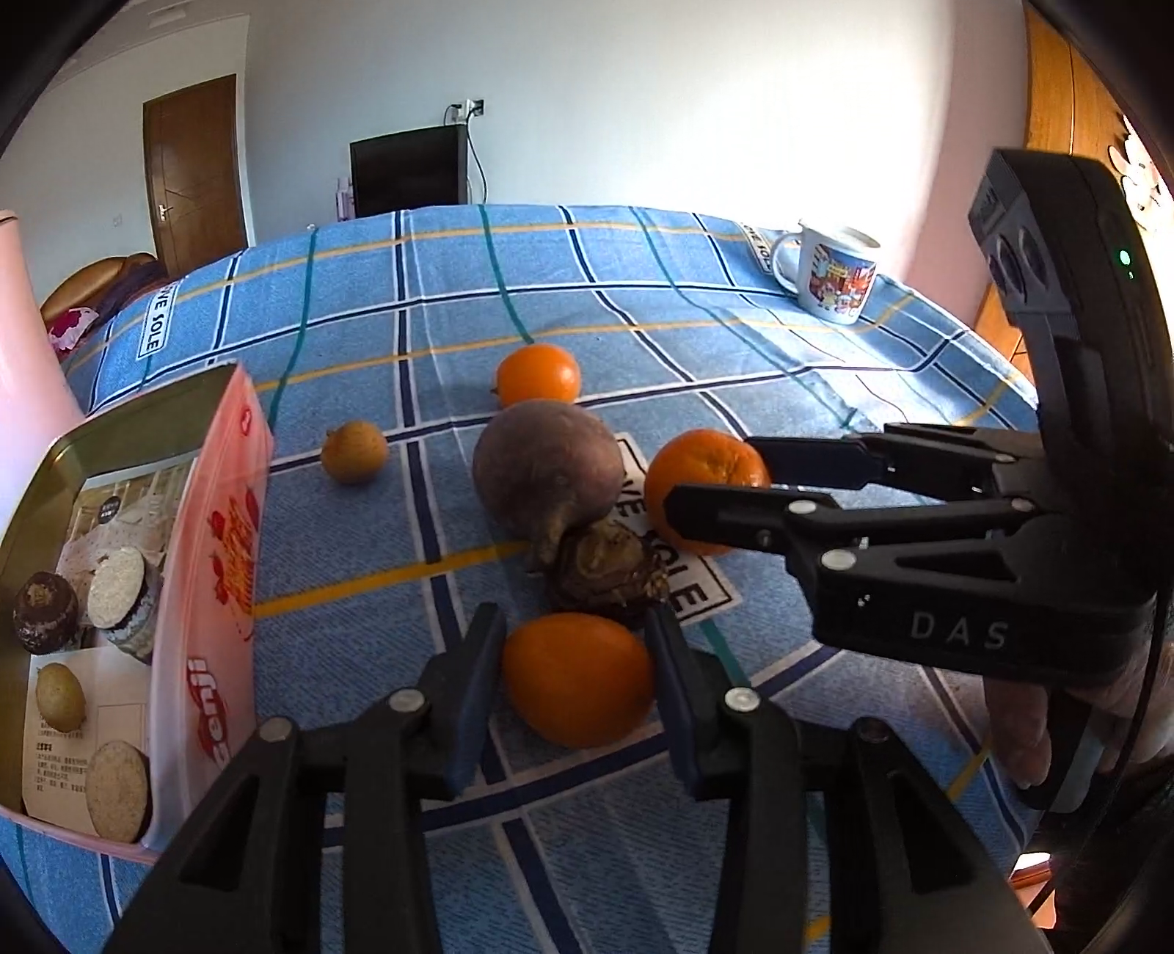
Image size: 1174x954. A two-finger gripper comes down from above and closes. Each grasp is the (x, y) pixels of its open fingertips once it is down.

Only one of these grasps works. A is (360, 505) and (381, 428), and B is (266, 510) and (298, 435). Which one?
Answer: A

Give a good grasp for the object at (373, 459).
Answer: [[335, 517], [377, 422]]

